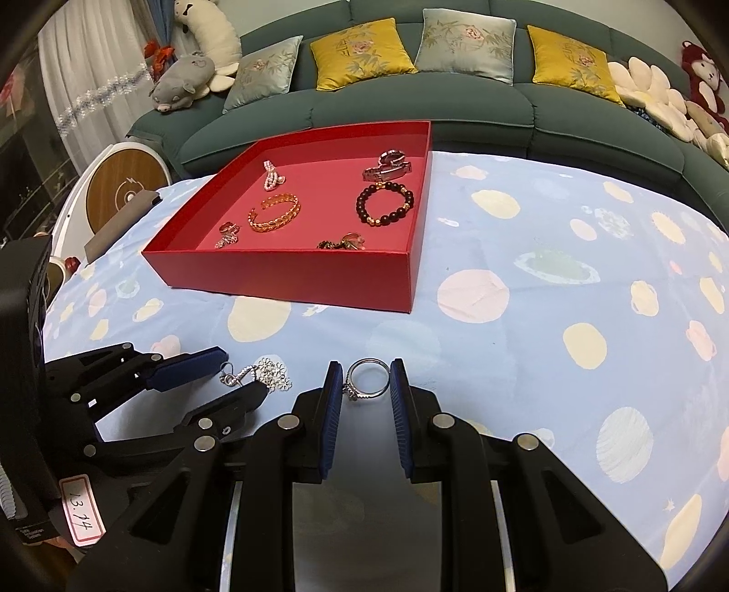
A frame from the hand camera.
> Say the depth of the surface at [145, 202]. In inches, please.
16.6 in
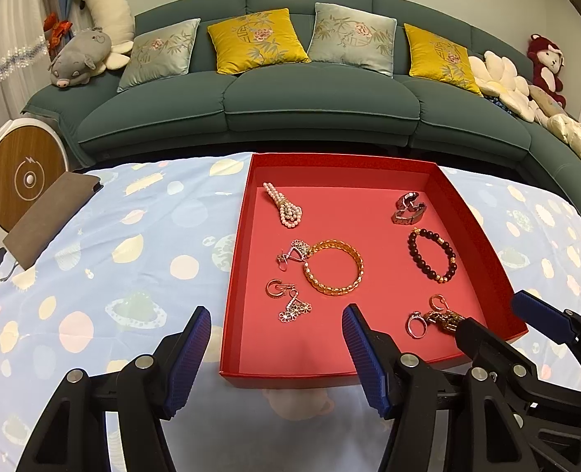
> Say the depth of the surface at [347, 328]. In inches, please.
4.1 in
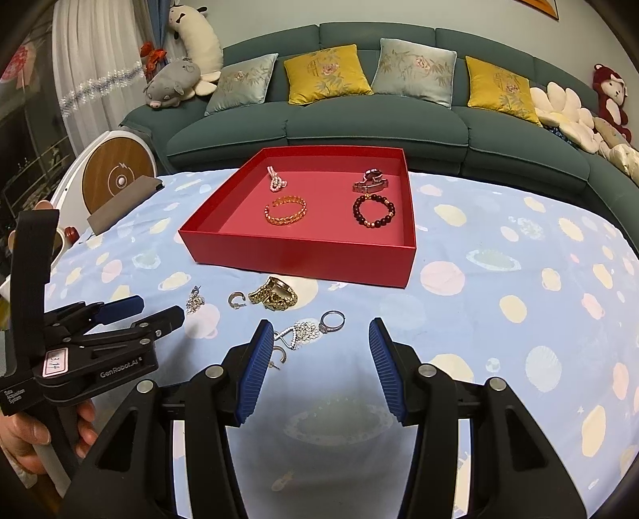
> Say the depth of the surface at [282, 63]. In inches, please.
43.1 in
